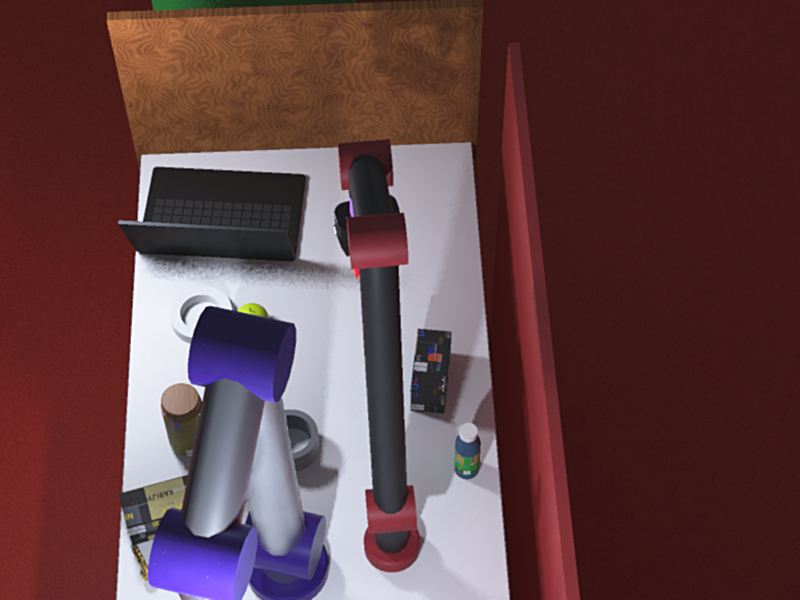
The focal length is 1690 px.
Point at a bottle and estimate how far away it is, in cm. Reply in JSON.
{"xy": [467, 452], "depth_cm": 286.1}
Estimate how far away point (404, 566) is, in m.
2.828
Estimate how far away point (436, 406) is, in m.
2.994
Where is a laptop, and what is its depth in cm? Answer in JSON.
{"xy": [222, 208], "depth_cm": 325.8}
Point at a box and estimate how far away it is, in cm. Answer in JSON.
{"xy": [430, 371], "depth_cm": 297.6}
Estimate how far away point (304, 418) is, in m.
2.954
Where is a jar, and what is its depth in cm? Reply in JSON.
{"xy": [181, 416], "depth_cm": 285.4}
